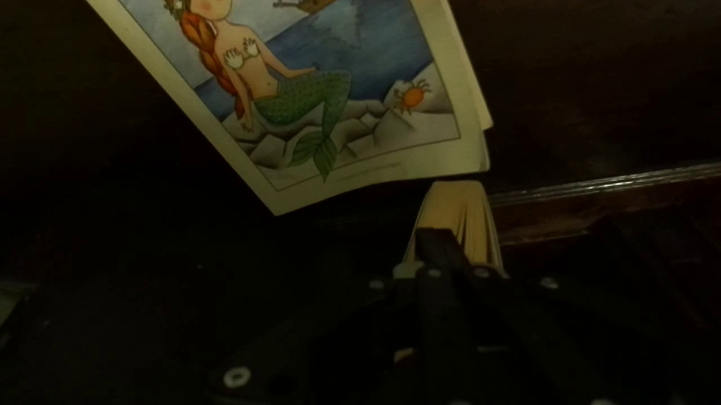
Camera-wise, the surface at (346, 153) or the surface at (654, 166), which is closer?
the surface at (346, 153)
Camera-wise, the surface at (426, 18) or the surface at (506, 175), which is closer?
the surface at (426, 18)
Camera-wise, the surface at (29, 378) or the surface at (429, 169), which is closer?
the surface at (29, 378)
What's the 3D distance the surface at (426, 18) to the surface at (346, 153)?
70 mm
How far away does the surface at (269, 345) sit from the point where this was shot?
94 mm
